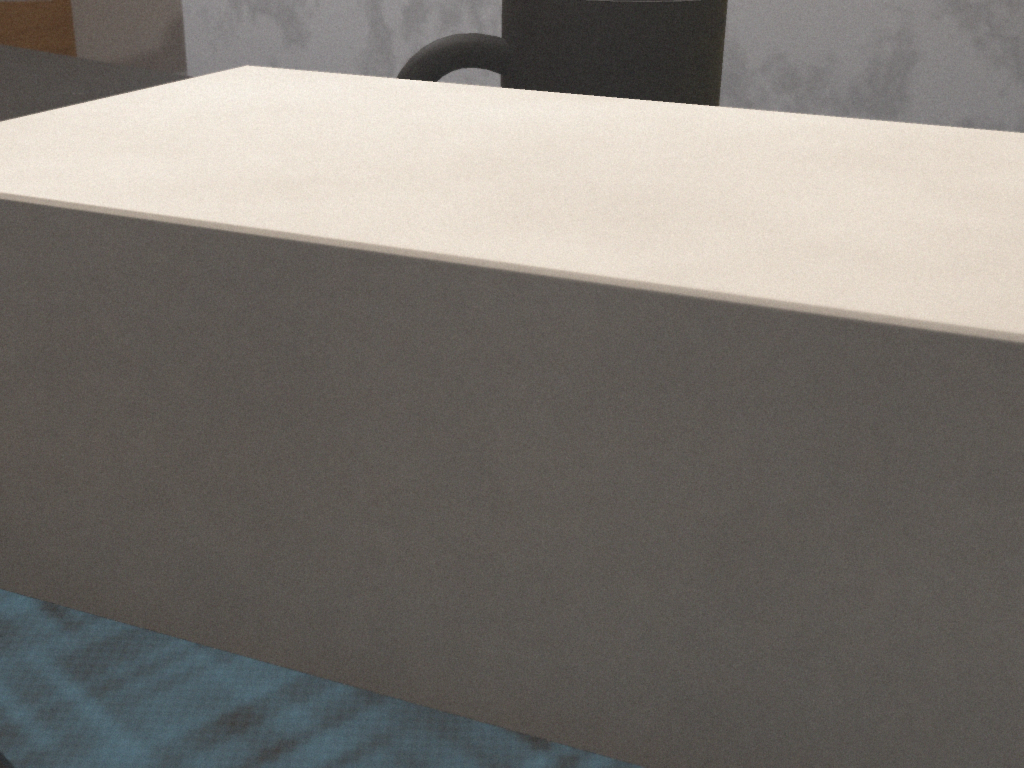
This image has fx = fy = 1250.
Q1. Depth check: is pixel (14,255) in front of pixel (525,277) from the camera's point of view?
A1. no

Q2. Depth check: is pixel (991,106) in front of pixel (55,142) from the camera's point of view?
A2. no

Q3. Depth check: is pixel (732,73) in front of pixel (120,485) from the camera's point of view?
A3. no

